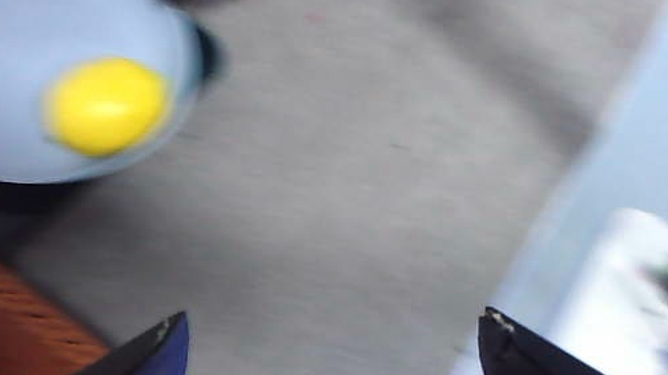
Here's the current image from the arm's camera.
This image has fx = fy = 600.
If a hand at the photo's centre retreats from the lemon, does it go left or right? Right
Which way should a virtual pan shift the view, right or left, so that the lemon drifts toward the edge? Right
